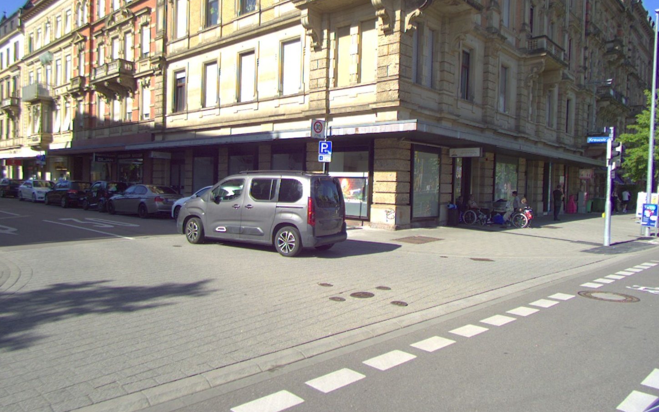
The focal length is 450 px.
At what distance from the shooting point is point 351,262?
9.25 m

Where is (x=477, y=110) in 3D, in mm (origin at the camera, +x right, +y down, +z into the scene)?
(6531, -4106, 20602)

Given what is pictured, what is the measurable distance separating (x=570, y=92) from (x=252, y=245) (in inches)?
1084

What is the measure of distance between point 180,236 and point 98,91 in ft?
75.7

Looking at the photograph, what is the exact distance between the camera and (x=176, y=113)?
24340 mm

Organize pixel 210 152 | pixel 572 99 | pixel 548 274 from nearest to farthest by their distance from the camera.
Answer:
pixel 548 274 < pixel 210 152 < pixel 572 99

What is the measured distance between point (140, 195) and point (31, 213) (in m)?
4.74

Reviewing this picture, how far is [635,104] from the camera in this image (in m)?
43.7

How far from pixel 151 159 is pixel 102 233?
14257 millimetres

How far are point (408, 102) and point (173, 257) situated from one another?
33.1 feet

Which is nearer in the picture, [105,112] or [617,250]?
[617,250]

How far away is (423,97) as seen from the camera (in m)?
17.2

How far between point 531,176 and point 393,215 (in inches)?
569

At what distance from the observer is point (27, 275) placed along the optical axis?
6.80 m

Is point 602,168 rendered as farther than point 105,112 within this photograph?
Yes

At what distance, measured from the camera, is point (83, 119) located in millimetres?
31347

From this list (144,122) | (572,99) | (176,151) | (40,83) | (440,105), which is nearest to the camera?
(440,105)

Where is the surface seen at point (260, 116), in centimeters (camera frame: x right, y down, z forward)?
(-313, -387, 1993)

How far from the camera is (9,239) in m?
11.0

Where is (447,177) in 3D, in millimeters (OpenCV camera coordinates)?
(4676, -1081, 18401)

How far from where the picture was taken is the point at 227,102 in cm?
2169

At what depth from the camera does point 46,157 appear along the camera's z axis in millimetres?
36177

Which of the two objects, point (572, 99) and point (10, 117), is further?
point (10, 117)
